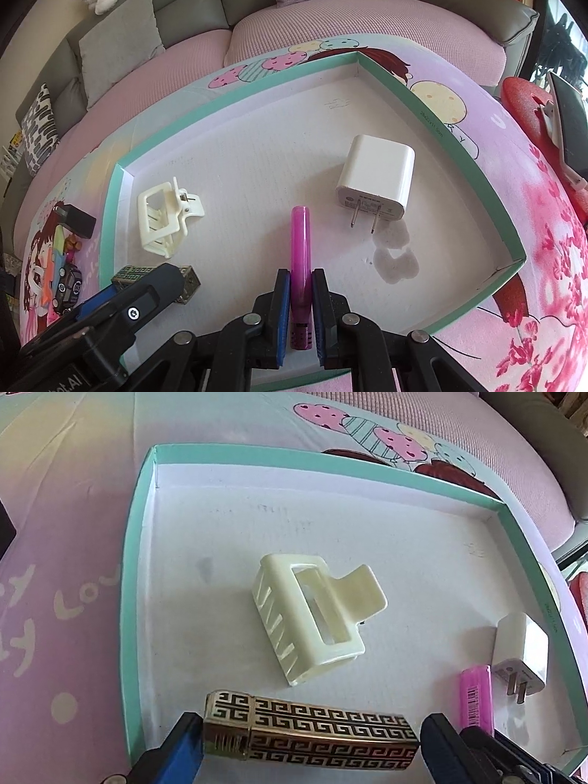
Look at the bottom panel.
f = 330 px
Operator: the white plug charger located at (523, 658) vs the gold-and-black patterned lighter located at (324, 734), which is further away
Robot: The white plug charger.
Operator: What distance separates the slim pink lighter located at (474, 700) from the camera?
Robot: 16.6 cm.
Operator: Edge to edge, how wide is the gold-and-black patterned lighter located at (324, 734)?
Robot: 2.2 cm.
